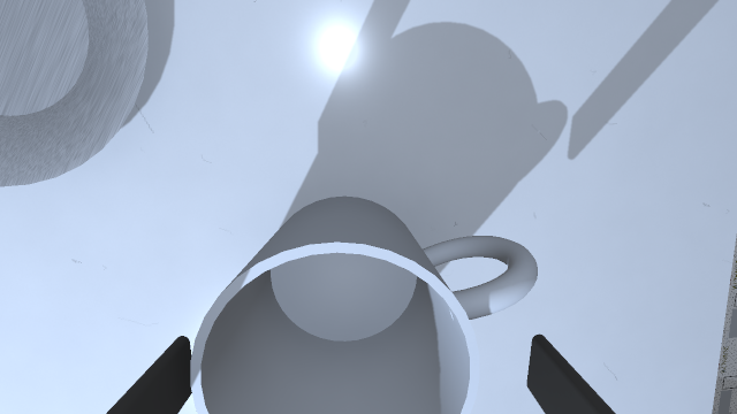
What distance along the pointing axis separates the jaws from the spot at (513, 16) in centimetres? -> 8.2
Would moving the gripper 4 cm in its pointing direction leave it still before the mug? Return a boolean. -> true
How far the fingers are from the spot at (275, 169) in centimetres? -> 10.4
